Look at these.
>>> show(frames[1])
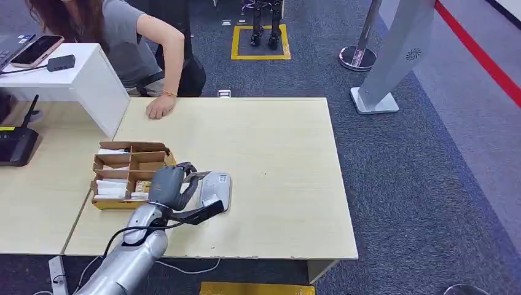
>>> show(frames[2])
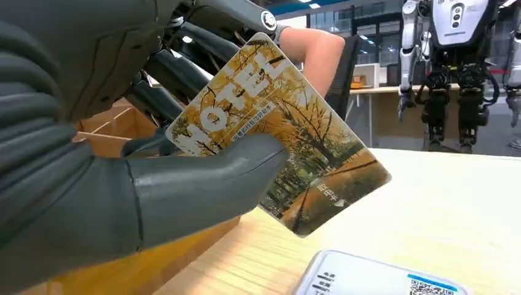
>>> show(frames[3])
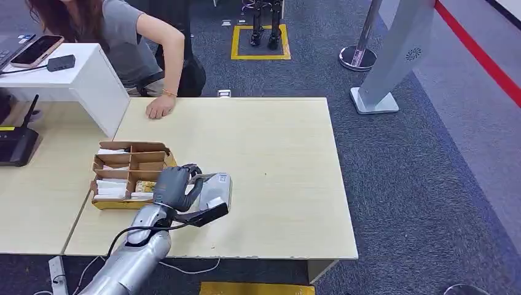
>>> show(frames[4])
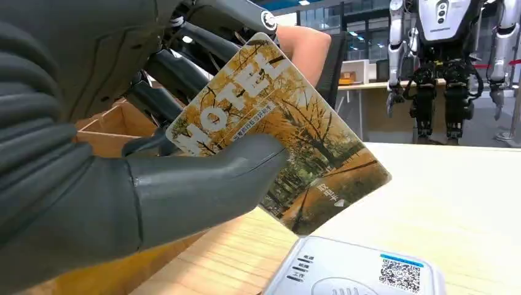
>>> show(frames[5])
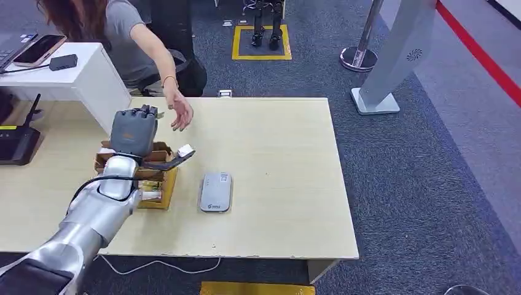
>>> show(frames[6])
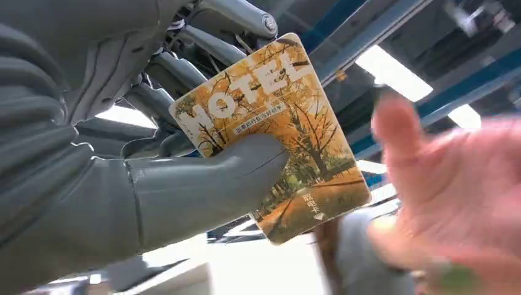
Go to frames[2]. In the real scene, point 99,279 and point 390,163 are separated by forty-three centimetres, point to point.
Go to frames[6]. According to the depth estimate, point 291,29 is one hundred sixty-one centimetres from the camera.
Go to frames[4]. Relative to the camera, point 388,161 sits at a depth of forty-three centimetres.
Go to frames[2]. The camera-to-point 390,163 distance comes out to forty-five centimetres.
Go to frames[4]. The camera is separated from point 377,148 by fifty-one centimetres.
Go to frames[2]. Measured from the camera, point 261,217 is thirty centimetres away.
